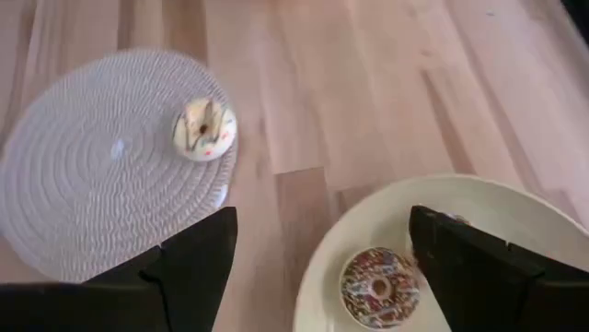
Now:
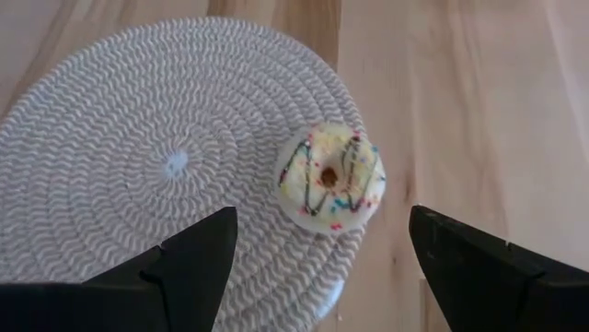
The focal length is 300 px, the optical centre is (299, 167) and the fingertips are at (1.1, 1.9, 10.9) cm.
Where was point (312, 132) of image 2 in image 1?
[186, 106]
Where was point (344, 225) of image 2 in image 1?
[211, 151]
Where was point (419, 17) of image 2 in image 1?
[257, 16]
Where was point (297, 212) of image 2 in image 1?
[184, 152]
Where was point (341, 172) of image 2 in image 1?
[205, 124]
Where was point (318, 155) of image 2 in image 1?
[192, 118]
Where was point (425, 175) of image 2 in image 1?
[269, 115]
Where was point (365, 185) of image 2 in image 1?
[219, 127]
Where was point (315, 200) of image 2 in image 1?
[192, 142]
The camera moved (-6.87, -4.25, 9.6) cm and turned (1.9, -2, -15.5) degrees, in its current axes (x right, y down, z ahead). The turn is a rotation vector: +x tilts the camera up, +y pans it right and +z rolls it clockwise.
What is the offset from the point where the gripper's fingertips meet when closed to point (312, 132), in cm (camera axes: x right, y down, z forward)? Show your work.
Same point in image 1: (186, 106)
Lens distortion: small
Corrected for the turn = (186, 106) rotated by (-1.9, 2, 15.5) degrees = (217, 91)
Shift in x = 217 - 312 = -95 px
Pixels from centre = 217 - 299 = -82 px
Depth = (focal length × move right - pixels from centre × move ahead) / shift = (300 × (-6.87) - (-82) × 9.6) / (-95) = (-2061 - (-787.2)) / (-95) = -1273.8 / (-95) = 13.4 cm
Right of the camera = (x - centre x) × depth / focal length = (312 - 299) × 13.4 / 300 = 0.6 cm
Down from the camera = (y - centre y) × depth / focal length = (132 - 167) × 13.4 / 300 = -1.6 cm
Offset = (right, down, depth) - fingertips = (0.6, -1.6, 13.4) - (1.1, 1.9, 10.9) = (-0.5, -3.5, 2.5) cm
Would closing now pinch that exact spot? no
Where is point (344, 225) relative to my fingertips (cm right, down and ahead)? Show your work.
Same point in image 1: (211, 151)
Lens distortion: small
Corrected for the turn = (211, 151) rotated by (-1.9, 2, 15.5) degrees = (228, 140)
Shift in x = 228 - 344 = -116 px
Pixels from centre = 228 - 299 = -71 px
Depth = (focal length × move right - pixels from centre × move ahead) / shift = (300 × (-6.87) - (-71) × 9.6) / (-116) = (-2061 - (-681.6)) / (-116) = -1379.4 / (-116) = 11.9 cm
Right of the camera = (x - centre x) × depth / focal length = (344 - 299) × 11.9 / 300 = 1.8 cm
Down from the camera = (y - centre y) × depth / focal length = (225 - 167) × 11.9 / 300 = 2.3 cm
Offset = (right, down, depth) - fingertips = (1.8, 2.3, 11.9) - (1.1, 1.9, 10.9) = (0.7, 0.4, 1.0) cm
Would closing now pinch that exact spot? maybe
